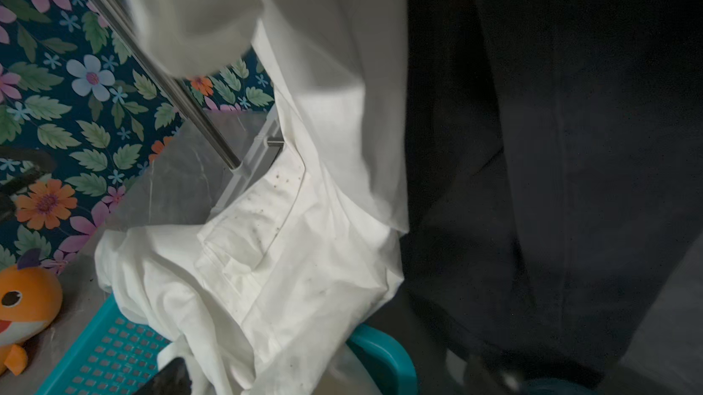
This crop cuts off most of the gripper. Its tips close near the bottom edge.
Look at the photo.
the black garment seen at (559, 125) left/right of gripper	right
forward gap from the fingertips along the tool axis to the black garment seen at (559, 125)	6 cm
